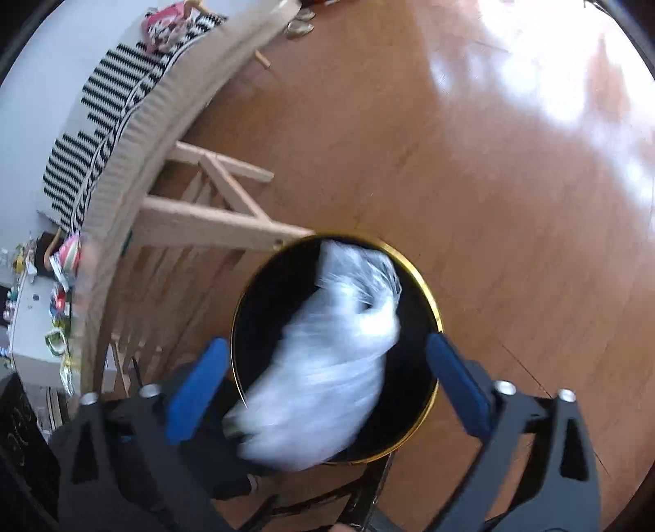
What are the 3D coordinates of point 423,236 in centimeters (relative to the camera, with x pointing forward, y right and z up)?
(50.3, 19.8, 6.8)

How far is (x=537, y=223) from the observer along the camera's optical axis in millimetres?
380

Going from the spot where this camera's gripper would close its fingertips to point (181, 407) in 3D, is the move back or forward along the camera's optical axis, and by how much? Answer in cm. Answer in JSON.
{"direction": "back", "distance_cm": 6.4}

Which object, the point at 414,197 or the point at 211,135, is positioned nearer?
the point at 414,197

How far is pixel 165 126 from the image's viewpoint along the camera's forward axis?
0.120m

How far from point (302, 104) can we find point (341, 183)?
44.8 centimetres

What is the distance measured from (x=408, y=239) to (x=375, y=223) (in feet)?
0.292

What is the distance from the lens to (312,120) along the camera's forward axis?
747mm

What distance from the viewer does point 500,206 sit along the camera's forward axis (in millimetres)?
429

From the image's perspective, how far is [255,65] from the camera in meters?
1.159

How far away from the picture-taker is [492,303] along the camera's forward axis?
403 millimetres

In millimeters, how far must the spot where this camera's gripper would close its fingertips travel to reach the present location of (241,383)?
204

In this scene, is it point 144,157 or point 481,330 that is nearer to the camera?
point 144,157

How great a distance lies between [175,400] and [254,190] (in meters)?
0.810

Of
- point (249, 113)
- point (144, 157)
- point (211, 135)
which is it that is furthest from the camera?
point (211, 135)

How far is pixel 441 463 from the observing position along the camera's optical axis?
0.375m

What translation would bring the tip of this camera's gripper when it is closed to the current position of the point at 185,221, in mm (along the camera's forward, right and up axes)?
(118, -163, 90)

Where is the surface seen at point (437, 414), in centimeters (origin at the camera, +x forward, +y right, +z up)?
(41.6, 22.1, -29.8)

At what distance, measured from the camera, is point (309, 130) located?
0.740 meters

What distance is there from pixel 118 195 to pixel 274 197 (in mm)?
627

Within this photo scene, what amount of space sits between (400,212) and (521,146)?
0.370 metres

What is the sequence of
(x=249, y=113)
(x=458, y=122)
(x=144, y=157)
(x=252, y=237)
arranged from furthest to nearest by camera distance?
(x=249, y=113) > (x=458, y=122) > (x=252, y=237) > (x=144, y=157)

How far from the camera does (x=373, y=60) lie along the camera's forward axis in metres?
0.703

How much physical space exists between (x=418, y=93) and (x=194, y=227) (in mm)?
719

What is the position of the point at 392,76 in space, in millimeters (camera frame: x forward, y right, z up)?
(644, 212, 644)

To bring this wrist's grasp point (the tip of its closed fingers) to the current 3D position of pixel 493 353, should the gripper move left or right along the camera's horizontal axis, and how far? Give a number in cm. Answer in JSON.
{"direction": "right", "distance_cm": 31.0}

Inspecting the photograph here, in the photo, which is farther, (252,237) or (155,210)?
(252,237)
